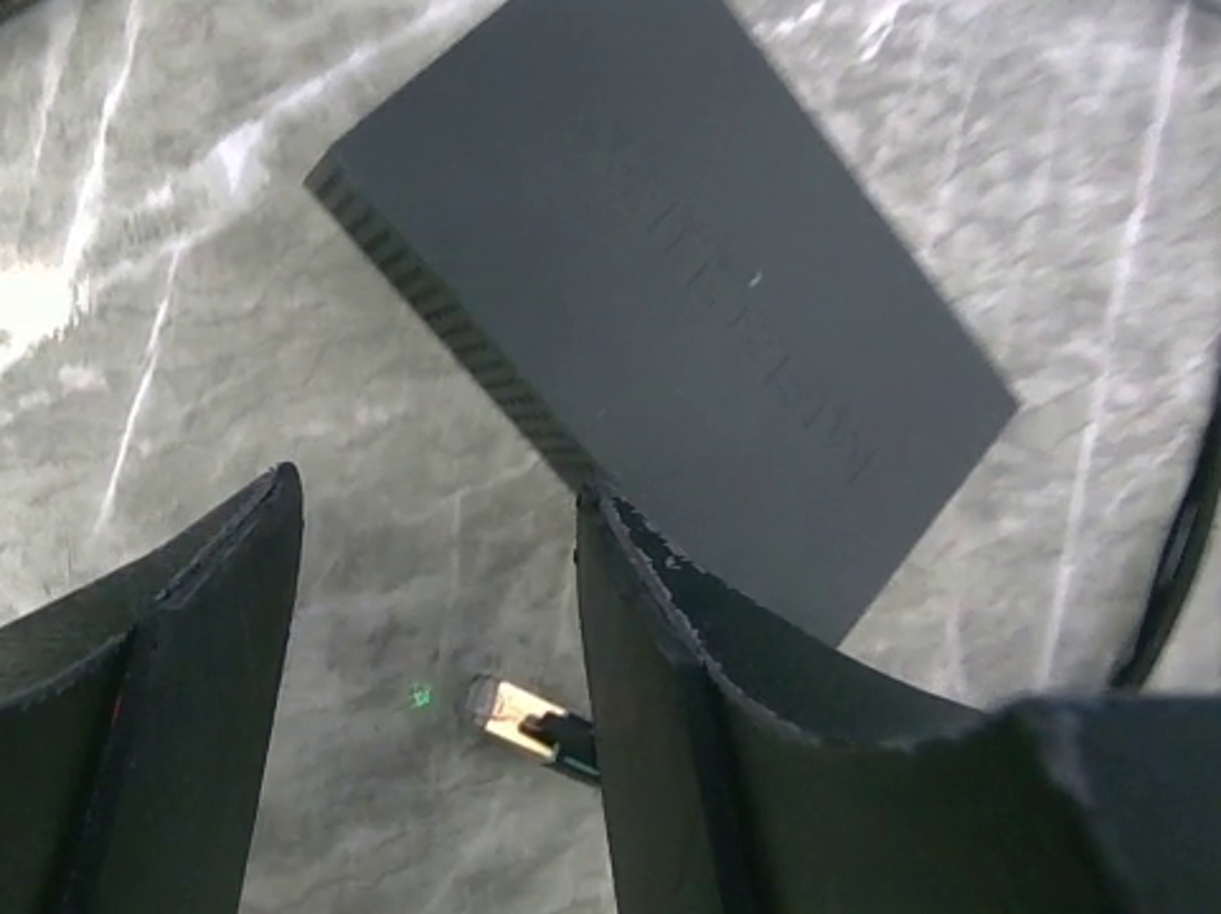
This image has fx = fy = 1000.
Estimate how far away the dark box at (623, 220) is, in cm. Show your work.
Real span: about 15.6 cm
Edges: (470, 33), (902, 559)
Span in the image = sqrt((902 - 470)^2 + (559 - 33)^2) = 681 px
Distance = focal length * real span / span in the image = 1000 * 15.6 / 681 = 22.9 cm
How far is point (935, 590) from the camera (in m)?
0.27
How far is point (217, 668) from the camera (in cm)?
10.3
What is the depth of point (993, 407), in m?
0.25
